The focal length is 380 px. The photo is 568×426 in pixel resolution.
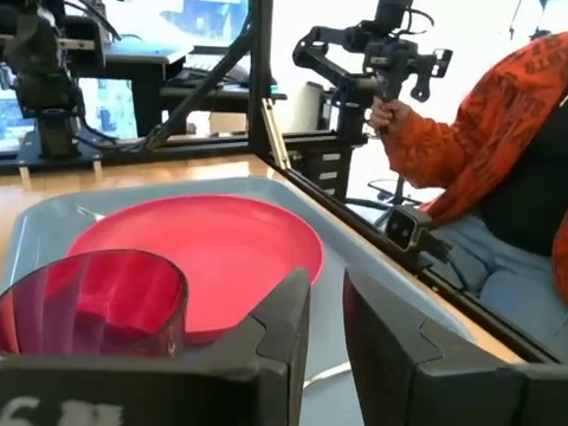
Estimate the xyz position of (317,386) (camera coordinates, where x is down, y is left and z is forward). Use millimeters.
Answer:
(145, -28, 317)

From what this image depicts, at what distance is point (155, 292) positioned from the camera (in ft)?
0.807

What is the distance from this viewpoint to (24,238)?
455 mm

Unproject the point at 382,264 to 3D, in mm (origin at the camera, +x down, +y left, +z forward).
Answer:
(56, -108, 417)

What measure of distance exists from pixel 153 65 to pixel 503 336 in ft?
4.174

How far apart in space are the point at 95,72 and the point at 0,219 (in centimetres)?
25.4

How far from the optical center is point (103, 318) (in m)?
0.253

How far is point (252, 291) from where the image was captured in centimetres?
42.6

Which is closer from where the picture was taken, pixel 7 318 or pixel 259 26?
pixel 7 318

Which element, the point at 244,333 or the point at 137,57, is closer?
the point at 244,333

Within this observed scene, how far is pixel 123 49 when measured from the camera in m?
1.390

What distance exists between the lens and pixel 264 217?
514 millimetres

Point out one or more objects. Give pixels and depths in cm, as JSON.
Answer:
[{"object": "cup", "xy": [90, 301], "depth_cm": 24.6}]

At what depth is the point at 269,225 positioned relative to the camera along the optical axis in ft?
1.663

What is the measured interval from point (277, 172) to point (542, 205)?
18.84 inches

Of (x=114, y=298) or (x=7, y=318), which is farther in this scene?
(x=114, y=298)

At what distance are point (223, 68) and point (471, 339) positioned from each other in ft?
2.130

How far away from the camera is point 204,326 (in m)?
0.372
